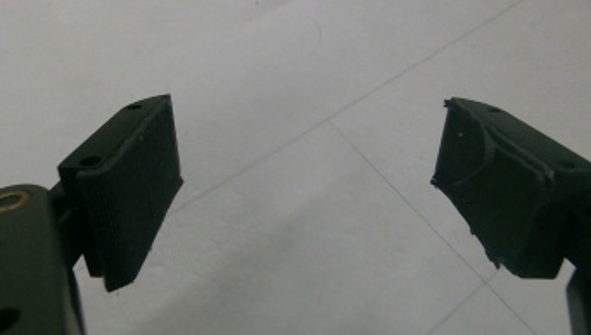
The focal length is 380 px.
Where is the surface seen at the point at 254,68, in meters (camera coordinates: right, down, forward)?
(-0.021, -0.052, 0.193)

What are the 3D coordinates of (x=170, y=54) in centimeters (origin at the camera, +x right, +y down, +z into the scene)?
(-6.8, -6.1, 19.8)

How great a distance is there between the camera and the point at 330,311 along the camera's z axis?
13.4 cm

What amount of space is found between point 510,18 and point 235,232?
193 millimetres

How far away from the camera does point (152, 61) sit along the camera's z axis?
19.6 cm

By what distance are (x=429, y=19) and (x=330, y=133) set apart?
9.8 centimetres

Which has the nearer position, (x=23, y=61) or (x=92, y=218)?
(x=92, y=218)

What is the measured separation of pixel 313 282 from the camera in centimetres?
13.9

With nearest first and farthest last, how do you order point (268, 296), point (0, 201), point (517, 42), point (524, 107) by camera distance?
point (0, 201) < point (268, 296) < point (524, 107) < point (517, 42)

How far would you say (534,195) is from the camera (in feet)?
0.249

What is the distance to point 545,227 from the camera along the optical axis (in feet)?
0.253

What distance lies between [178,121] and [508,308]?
15.5 centimetres

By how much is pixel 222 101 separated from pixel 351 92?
0.064 meters

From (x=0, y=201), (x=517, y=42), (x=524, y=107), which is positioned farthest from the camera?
(x=517, y=42)

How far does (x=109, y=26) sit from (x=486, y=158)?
209 mm

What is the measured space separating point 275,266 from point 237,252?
0.016m

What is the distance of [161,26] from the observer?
0.210 m

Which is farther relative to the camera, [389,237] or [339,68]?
[339,68]

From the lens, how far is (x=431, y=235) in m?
0.149

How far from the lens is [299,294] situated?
0.137 metres

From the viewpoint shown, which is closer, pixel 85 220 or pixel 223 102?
pixel 85 220

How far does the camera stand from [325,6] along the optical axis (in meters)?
0.217

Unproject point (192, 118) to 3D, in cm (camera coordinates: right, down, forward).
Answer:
(-4.9, -2.4, 17.7)
